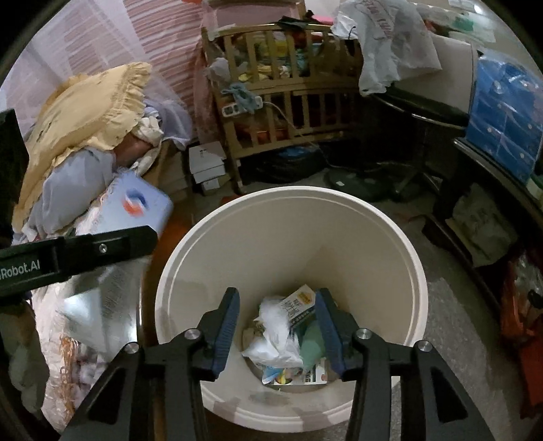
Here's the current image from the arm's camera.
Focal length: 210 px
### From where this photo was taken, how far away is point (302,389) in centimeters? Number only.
26.6

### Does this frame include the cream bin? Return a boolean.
True

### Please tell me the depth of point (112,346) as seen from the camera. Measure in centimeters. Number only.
13.2

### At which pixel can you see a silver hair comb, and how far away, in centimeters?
Silver hair comb not found.

